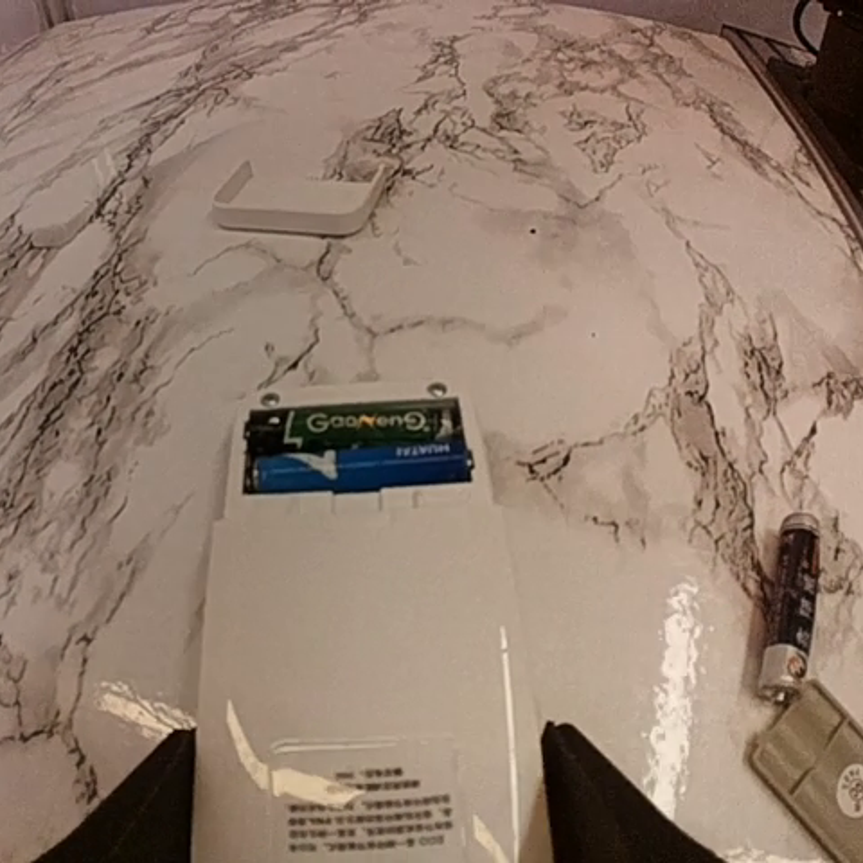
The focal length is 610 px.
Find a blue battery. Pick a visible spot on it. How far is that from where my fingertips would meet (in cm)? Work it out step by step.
Where the fingertips would meet: at (373, 760), depth ≈ 9.3 cm
Blue battery: at (342, 471), depth ≈ 12.9 cm
Ahead = object depth - fingertip depth = 12.9 - 9.3 = 3.6 cm
Right of the fingertips ≈ -0.6 cm
Down from the fingertips ≈ -4.7 cm
Distance = √(ahead² + right² + down²) = √(3.6² + (-0.6)² + (-4.7)²) = 6.0 cm
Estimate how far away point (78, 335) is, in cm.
17.2
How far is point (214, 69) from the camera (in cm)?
31.8
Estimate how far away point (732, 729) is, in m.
0.094
